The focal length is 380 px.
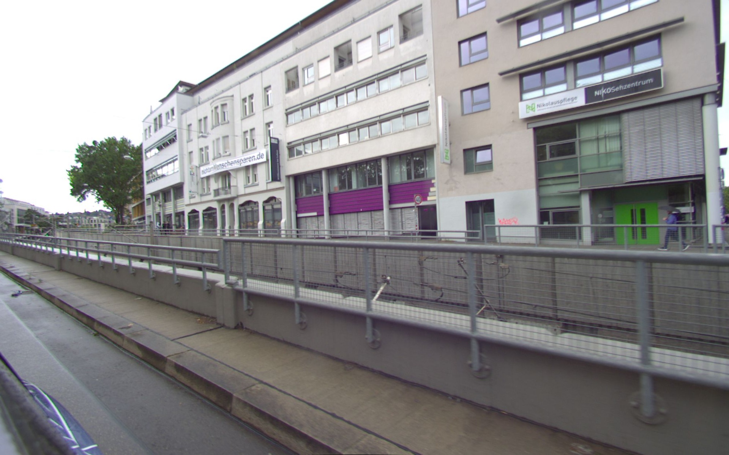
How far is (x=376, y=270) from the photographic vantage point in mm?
13694

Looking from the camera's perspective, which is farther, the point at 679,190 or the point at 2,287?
the point at 679,190

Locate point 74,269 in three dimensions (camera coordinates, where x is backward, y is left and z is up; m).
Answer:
(-10.31, 7.73, -1.14)

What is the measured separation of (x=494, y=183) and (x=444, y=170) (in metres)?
3.36

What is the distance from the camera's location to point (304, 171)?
33.4m

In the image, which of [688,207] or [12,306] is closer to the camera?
[12,306]

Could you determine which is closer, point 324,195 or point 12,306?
point 12,306

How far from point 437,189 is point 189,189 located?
3279cm

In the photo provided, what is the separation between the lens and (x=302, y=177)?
1427 inches

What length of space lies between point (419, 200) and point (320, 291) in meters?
9.15

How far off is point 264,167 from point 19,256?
22.2 metres

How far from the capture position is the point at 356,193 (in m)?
30.5

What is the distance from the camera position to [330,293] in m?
15.1

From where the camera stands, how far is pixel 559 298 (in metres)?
9.67

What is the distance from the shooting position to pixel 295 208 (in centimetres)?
3529

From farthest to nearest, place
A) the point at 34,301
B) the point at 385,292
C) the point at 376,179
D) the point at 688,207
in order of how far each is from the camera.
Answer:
1. the point at 376,179
2. the point at 688,207
3. the point at 385,292
4. the point at 34,301

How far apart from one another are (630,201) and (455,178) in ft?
30.6

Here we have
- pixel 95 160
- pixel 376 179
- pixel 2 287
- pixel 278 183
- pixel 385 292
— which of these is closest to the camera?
pixel 2 287

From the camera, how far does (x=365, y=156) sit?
2875 centimetres

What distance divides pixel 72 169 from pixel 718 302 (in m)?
94.8

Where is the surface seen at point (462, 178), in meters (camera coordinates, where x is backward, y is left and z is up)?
(-23.76, -6.50, 2.95)

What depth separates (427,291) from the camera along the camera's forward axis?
1225cm

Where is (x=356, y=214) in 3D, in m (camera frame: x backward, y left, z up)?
(-30.76, 0.20, 0.89)
